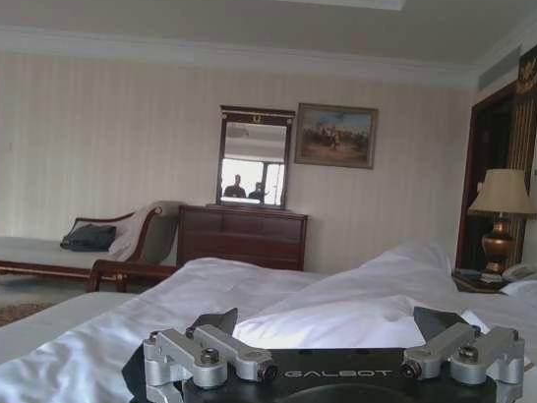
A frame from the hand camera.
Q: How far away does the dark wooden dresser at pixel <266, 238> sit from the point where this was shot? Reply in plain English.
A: Maybe 3.49 m.
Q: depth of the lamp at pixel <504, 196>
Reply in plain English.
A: Somewhere near 2.55 m.
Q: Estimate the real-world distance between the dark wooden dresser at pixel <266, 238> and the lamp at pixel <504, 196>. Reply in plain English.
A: It's about 1.94 m.
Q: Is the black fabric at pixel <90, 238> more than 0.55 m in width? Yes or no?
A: No
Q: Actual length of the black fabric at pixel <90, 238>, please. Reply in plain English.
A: I make the black fabric at pixel <90, 238> about 0.43 m.
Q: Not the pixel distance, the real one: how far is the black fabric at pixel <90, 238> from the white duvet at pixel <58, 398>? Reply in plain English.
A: It comes to 3.17 m.
